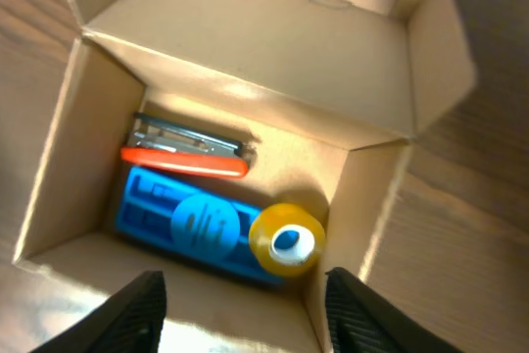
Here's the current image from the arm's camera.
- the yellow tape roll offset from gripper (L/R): Right 0.029 m
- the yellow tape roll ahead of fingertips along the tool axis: 0.131 m
